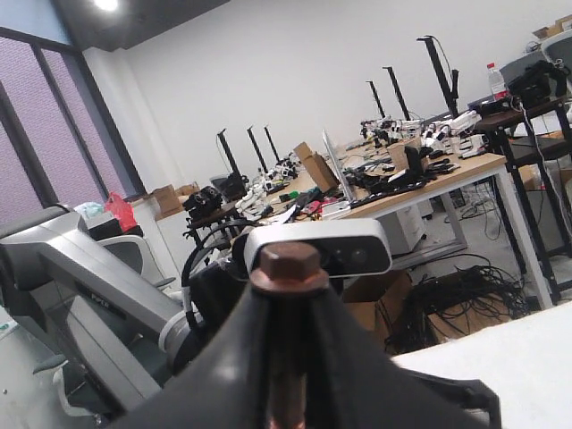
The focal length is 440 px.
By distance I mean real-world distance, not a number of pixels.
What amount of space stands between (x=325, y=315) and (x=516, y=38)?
531.9cm

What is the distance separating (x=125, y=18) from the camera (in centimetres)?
522.3

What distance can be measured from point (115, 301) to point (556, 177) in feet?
7.716

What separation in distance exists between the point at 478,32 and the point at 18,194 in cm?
454.6

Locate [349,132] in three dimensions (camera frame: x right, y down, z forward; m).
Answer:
(0.717, -0.707, 5.022)

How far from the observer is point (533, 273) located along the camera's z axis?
70.08 inches

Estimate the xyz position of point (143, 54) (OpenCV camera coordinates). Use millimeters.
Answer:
(-1738, -1682, 5319)

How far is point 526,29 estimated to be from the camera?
4.534m

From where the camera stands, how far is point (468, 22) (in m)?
4.622

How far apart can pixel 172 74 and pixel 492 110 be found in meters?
4.158

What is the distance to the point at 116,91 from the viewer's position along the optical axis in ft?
16.545

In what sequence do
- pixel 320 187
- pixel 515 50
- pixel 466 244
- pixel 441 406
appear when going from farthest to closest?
1. pixel 515 50
2. pixel 466 244
3. pixel 320 187
4. pixel 441 406

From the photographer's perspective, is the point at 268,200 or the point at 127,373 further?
the point at 268,200

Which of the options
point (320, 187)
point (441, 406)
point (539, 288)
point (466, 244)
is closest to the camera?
point (441, 406)

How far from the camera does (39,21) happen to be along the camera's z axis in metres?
4.437

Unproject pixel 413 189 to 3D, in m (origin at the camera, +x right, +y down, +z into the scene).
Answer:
(0.492, -0.017, 1.713)

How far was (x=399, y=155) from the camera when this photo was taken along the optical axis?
2006 mm

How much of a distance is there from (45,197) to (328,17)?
336.4cm

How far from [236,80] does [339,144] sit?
4.649 feet

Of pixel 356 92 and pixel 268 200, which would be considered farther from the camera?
pixel 356 92

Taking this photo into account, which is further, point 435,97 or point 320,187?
point 435,97

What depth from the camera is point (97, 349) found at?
47.3 centimetres

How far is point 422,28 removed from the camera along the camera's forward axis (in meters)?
4.704
